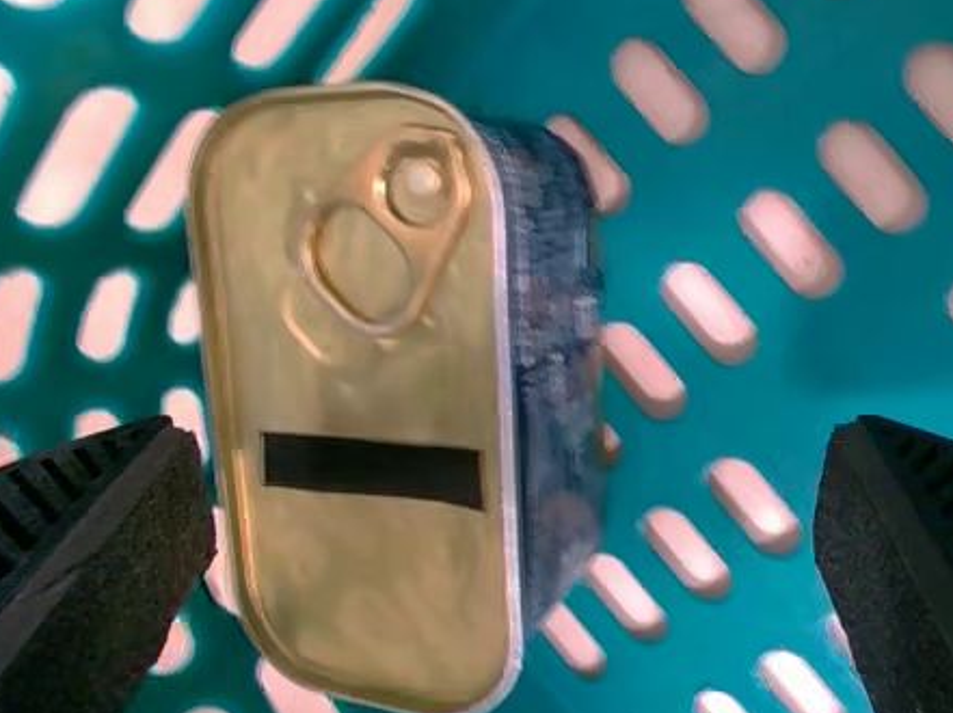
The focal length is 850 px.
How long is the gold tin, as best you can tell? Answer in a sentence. It's about 10.1 cm long.
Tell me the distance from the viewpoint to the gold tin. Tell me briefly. 14.2 cm.
